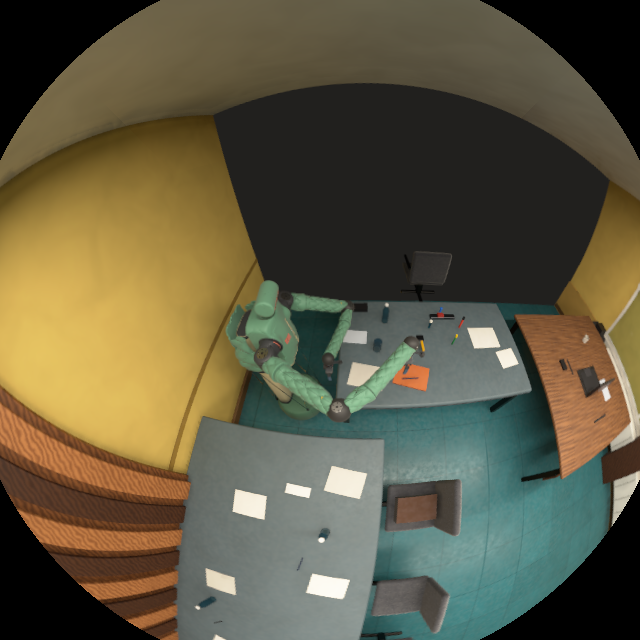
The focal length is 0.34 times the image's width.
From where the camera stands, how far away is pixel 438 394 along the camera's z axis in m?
1.535

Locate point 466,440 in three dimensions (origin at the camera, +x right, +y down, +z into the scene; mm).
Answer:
(1636, 1346, 1752)

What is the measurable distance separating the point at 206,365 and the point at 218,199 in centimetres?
175.2

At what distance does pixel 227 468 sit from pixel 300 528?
735 mm

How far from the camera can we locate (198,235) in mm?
1694

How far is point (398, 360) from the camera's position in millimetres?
980

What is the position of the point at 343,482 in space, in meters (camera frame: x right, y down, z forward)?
(0.165, 1.138, 1.206)

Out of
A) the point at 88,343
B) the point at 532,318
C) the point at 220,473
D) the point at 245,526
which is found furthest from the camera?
the point at 532,318

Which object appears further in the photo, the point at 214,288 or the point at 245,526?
the point at 214,288

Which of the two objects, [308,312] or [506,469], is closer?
[506,469]

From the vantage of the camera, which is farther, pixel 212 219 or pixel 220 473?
pixel 212 219

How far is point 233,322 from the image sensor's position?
1376 millimetres

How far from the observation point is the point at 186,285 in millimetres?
1603

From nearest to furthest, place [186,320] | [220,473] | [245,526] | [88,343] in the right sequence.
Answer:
[88,343] → [245,526] → [220,473] → [186,320]

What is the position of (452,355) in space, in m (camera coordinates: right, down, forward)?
(1.245, 0.334, 1.745)

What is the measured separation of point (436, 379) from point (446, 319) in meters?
0.739

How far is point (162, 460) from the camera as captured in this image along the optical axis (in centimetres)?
111.3

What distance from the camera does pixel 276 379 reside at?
1110 millimetres

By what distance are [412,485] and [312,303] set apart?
1712 millimetres

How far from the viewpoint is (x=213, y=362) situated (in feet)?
6.537

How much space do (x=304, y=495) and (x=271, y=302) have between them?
1.337 m

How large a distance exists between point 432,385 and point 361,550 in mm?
1427

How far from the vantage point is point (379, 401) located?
1.593 m
